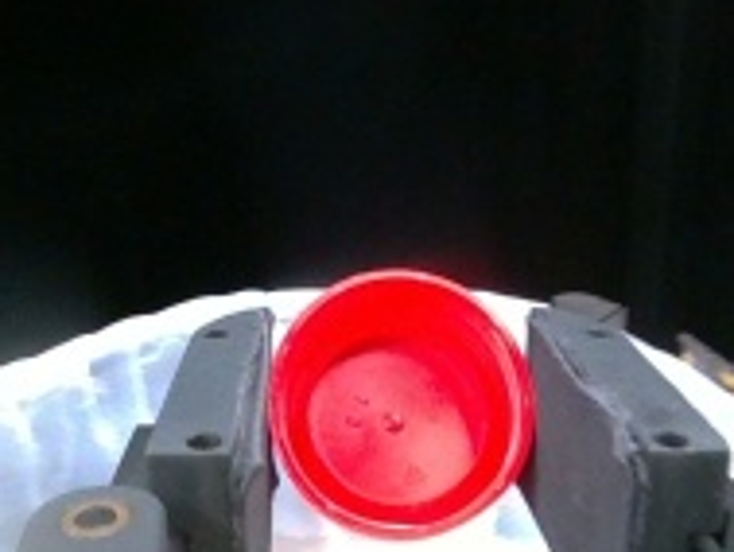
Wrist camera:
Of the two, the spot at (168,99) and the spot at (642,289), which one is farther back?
The spot at (642,289) is farther.

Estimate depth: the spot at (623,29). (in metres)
I'd say 1.52 m.

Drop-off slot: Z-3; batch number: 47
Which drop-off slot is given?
The drop-off slot is Z-3.

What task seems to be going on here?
A gripper seems to be picking up or holding an object.

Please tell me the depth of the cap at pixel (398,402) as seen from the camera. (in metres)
It's 0.11 m away.

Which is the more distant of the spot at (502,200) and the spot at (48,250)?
The spot at (502,200) is further away.

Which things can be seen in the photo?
Round red object, grey gripper jaws, white surface, dark background

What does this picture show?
A round, hollow red object sits between two grey gripper jaws, with a bright white surface behind it and a black background.

